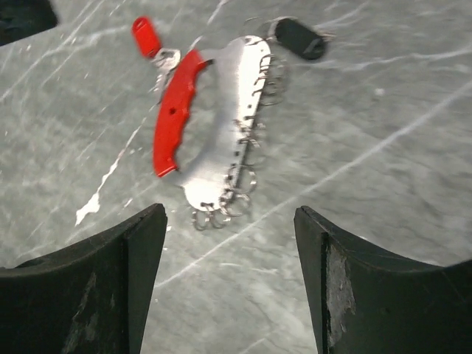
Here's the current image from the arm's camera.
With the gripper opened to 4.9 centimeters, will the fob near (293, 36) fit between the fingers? yes
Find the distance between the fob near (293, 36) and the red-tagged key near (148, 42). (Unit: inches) about 5.5 inches
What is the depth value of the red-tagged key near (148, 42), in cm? about 27.6 centimeters
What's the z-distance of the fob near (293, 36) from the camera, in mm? about 235 millimeters
